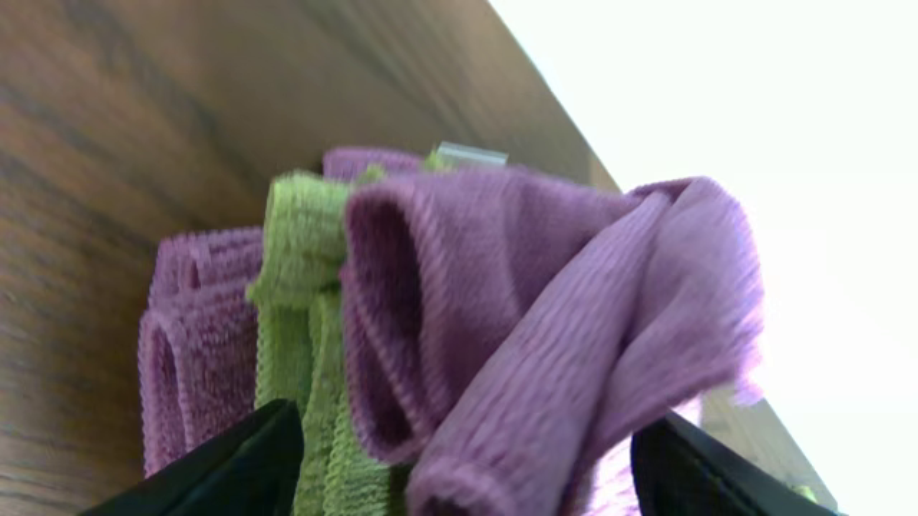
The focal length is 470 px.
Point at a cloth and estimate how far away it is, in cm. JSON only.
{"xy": [195, 346], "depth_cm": 10.2}
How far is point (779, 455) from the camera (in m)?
0.585
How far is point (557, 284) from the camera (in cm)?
9.3
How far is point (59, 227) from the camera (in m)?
0.111
